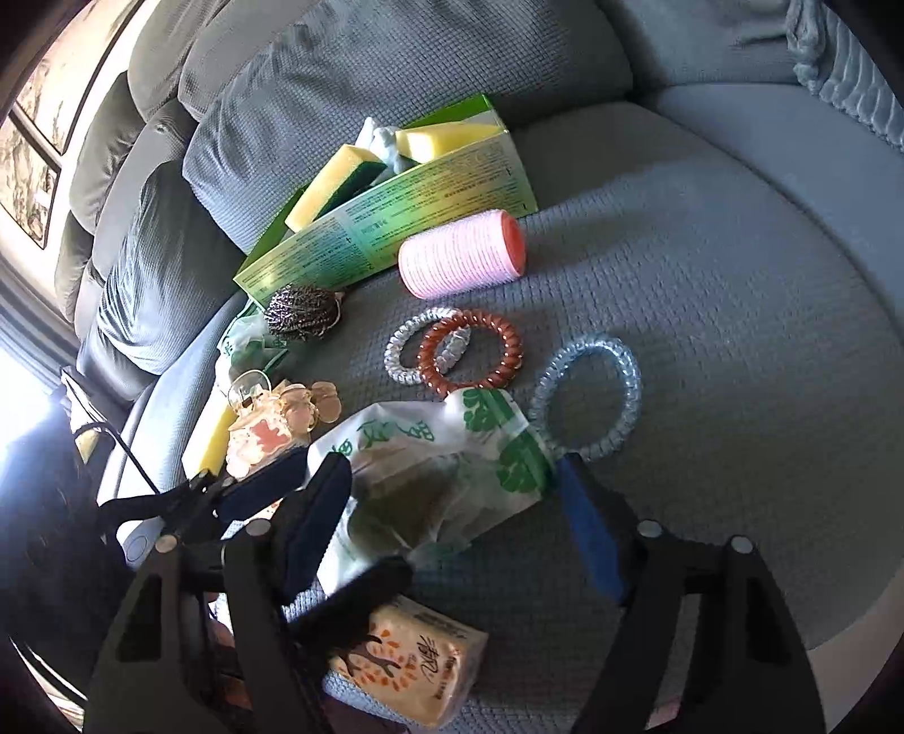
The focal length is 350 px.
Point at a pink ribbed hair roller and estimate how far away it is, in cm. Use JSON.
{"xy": [481, 250], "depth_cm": 18.2}
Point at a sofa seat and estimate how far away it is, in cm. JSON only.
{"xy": [701, 459], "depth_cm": 10.8}
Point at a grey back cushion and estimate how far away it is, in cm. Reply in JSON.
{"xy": [170, 279], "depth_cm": 48.7}
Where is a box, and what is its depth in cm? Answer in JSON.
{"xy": [356, 240], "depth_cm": 25.3}
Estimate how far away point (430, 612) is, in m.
0.120
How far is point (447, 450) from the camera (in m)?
0.116
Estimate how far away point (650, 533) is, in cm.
6.8
